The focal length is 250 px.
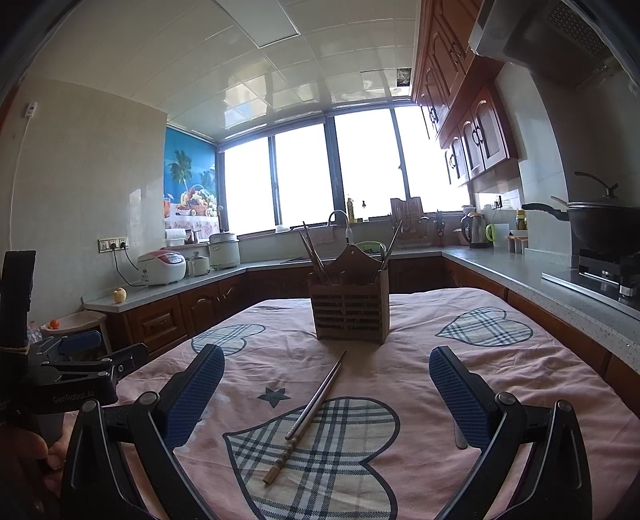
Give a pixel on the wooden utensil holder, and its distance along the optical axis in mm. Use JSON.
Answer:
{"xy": [350, 304], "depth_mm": 433}

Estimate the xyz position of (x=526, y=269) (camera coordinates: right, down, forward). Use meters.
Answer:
(0.631, -0.013, 0.579)

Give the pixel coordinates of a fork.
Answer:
(460, 438)

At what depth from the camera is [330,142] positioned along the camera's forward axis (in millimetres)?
2079

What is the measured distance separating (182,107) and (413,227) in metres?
2.167

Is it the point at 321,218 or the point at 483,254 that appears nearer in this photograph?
the point at 483,254

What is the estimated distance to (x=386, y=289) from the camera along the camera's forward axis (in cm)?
44.2

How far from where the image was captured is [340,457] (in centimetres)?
18.1

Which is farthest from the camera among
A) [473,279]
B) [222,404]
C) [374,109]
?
[374,109]

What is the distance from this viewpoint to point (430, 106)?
4.518 feet

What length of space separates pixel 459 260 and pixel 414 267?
1.399ft

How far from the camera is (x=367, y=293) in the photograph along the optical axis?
0.417m

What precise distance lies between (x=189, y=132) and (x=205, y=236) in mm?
1103

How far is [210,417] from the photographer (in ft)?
0.800

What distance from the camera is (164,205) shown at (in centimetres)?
165.9

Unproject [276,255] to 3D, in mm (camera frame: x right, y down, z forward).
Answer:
(-443, -174, 2235)

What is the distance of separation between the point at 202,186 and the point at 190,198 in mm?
228

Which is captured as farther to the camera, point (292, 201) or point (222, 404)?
point (292, 201)

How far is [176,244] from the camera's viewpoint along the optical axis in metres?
1.655
